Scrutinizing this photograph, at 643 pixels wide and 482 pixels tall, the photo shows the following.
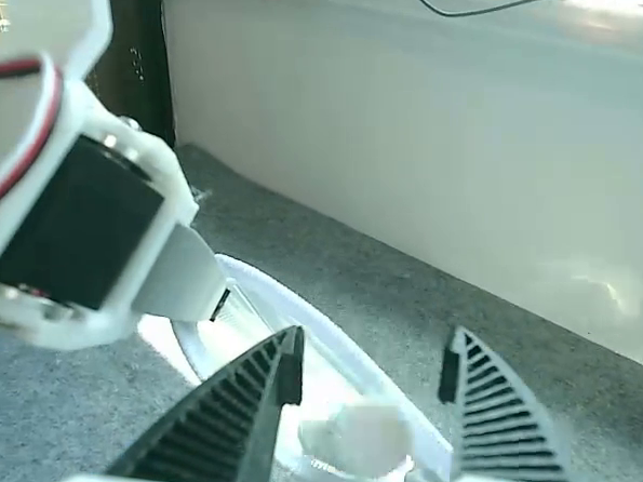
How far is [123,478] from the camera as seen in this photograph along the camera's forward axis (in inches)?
2.98

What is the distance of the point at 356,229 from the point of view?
1.875ft

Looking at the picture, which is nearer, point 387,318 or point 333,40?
point 387,318

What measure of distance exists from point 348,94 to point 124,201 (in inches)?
17.23

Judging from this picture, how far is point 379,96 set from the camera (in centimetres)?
48.7

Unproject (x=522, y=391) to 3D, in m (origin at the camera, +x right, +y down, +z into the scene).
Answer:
(0.041, 0.031, 0.097)

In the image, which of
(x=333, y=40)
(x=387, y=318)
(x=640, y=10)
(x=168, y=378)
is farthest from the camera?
(x=333, y=40)

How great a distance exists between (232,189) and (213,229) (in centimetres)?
9.6

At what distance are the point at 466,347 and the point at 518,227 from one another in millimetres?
361

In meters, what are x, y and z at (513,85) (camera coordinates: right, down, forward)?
(0.158, -0.127, 0.397)

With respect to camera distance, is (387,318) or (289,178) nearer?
(387,318)

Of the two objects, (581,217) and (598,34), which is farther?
(581,217)

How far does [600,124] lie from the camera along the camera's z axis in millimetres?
366

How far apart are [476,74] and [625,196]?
0.511 feet

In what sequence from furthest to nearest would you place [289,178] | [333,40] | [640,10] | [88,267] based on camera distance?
[289,178] > [333,40] > [640,10] > [88,267]

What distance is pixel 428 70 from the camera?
442 millimetres

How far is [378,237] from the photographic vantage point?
1.823 feet

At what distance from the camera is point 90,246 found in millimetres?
104

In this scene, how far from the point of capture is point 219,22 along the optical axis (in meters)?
0.596

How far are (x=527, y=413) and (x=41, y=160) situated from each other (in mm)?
103

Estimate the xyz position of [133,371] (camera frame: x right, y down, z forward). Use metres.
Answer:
(-0.143, 0.100, 0.378)

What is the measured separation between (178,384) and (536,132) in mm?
348

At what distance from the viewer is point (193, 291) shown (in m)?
0.139
